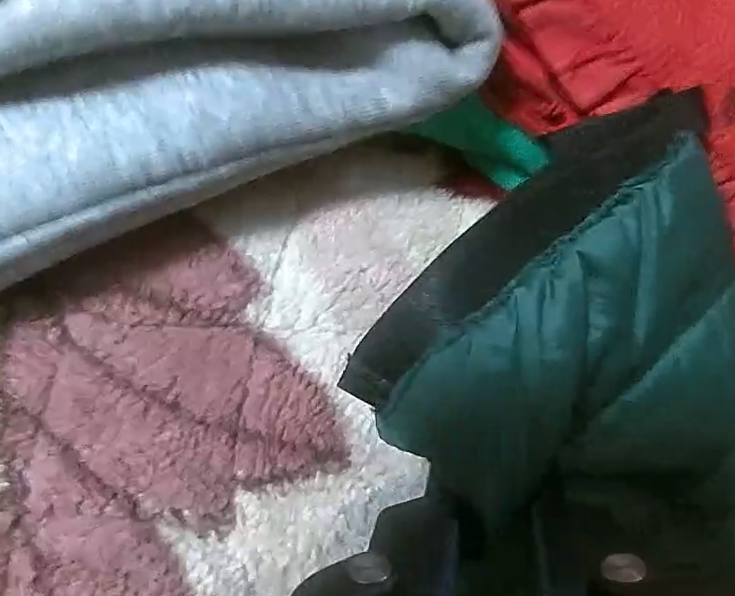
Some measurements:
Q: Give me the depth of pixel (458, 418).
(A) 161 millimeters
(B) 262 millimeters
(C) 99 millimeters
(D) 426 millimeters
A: (C)
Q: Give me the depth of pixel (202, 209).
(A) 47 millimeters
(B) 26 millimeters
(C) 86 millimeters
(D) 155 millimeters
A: (D)
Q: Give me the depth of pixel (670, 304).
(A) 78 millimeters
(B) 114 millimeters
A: (B)
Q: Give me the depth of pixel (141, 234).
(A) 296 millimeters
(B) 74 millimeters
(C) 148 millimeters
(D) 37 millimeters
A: (C)
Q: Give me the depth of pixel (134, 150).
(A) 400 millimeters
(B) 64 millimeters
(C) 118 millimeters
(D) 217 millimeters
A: (C)
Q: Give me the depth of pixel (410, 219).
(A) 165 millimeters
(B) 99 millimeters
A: (A)
